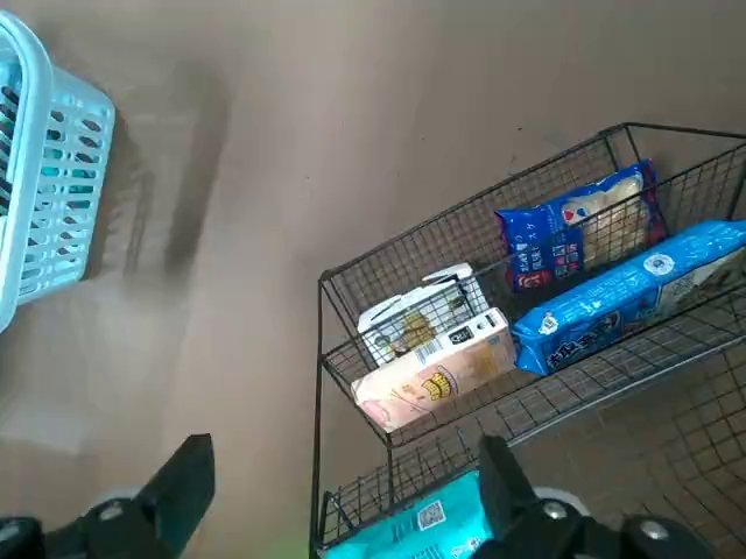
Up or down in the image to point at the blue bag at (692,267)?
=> up
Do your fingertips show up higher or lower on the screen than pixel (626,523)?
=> higher
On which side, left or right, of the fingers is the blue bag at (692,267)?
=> right
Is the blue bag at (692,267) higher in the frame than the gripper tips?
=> yes
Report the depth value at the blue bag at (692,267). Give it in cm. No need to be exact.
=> about 38cm
